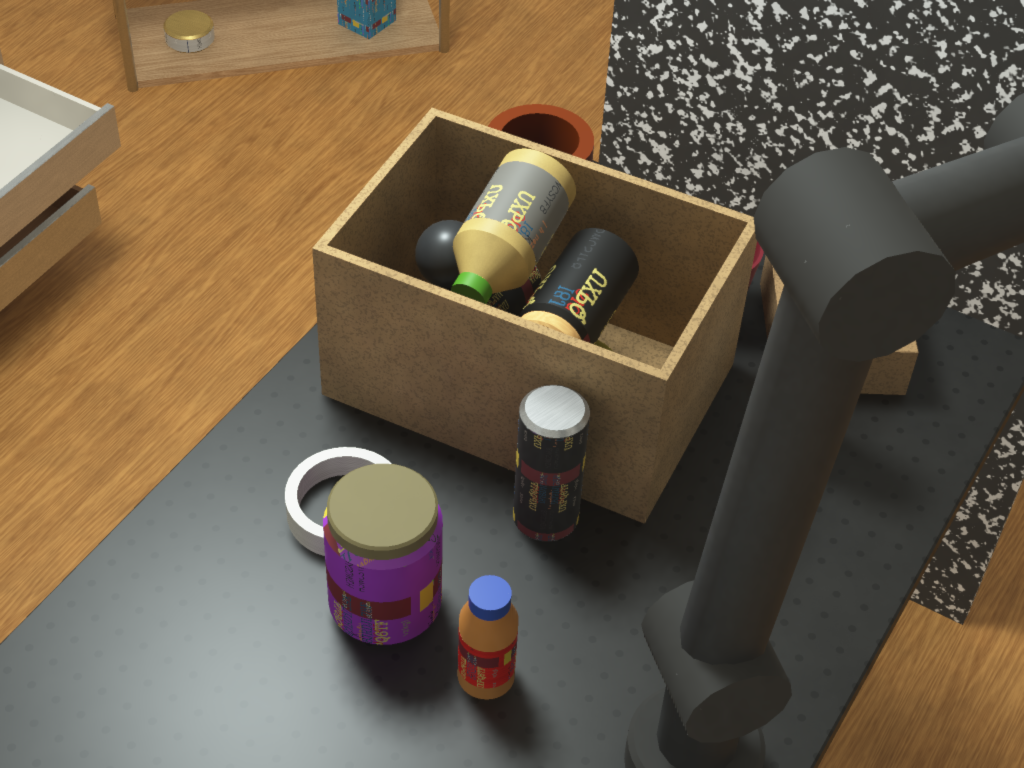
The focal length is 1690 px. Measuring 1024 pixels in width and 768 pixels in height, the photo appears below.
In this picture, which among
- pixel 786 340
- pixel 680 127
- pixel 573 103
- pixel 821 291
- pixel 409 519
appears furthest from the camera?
pixel 573 103

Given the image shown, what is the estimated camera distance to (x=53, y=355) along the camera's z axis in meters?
2.44

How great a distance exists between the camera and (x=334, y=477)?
4.552ft

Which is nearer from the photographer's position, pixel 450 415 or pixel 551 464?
pixel 551 464

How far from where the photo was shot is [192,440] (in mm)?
2343

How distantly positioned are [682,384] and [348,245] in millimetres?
292

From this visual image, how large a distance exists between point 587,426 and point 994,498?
2.975 ft

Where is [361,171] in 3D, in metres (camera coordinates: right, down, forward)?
(-0.243, -0.344, 2.742)

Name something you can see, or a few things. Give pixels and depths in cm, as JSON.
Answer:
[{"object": "jar", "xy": [383, 553], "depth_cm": 119.5}]

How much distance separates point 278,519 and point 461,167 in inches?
13.67

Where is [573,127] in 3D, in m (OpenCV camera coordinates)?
(0.059, -0.247, 1.632)

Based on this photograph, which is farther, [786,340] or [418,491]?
[418,491]

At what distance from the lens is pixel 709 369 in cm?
139.1

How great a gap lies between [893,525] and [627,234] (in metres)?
0.33

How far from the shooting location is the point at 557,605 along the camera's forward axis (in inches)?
51.56

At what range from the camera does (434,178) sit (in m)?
1.49

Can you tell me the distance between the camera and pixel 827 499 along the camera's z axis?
1392mm

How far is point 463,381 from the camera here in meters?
1.35
